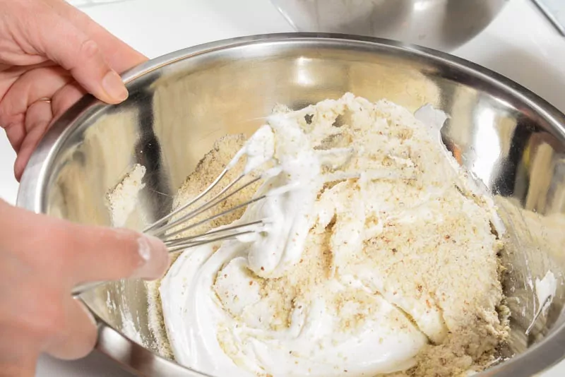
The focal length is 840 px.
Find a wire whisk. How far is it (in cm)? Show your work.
Location: (198, 209)
Edge pixels: (72, 292), (264, 175)
Span in the image = √((264 − 72)² + (292 − 175)²) = 225 px
Physical span ≈ 10.5 cm
Depth = focal length × physical span ÷ span in the image = 840 × 10.5 ÷ 225 = 39.2 cm
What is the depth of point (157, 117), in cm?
41.7
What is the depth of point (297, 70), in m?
0.436
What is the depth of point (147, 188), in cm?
42.2
